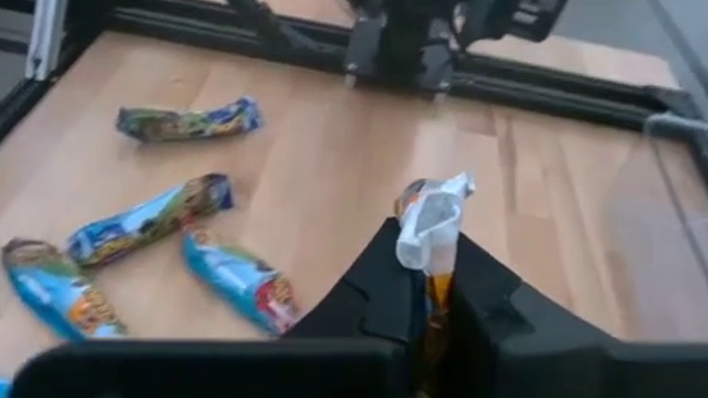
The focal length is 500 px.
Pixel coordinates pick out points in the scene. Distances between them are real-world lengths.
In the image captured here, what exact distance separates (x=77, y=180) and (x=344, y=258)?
241mm

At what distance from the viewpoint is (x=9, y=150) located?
1.454 ft

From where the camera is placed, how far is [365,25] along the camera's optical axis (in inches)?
23.50

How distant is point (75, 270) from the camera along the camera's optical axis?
0.353 metres

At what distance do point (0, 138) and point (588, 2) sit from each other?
2995 mm

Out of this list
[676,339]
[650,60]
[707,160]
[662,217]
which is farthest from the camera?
[650,60]

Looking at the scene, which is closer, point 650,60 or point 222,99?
point 222,99

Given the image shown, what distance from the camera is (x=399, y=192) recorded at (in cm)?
47.3

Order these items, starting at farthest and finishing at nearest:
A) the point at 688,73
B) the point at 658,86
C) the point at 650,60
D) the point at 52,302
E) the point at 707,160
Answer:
the point at 688,73 → the point at 650,60 → the point at 658,86 → the point at 707,160 → the point at 52,302

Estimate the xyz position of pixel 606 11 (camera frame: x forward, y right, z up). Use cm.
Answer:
(267.6, 142.8, 106.0)

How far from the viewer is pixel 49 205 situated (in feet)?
1.348

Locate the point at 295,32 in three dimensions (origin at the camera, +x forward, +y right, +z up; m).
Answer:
(0.567, -0.068, 0.195)

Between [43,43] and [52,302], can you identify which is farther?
[43,43]

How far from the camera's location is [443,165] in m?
0.504

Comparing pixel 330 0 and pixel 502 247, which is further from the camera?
pixel 330 0

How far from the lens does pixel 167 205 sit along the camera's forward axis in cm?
39.3

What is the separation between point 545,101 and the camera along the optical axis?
22.62 inches

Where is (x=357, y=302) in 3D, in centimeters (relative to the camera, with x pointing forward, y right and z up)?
(7.0, 0.1, -1.4)

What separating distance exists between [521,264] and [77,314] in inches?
13.73

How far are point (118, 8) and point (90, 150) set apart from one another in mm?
218

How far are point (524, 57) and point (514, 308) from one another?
0.638 metres

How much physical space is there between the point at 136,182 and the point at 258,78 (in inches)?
7.37

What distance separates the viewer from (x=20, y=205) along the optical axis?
1.337ft
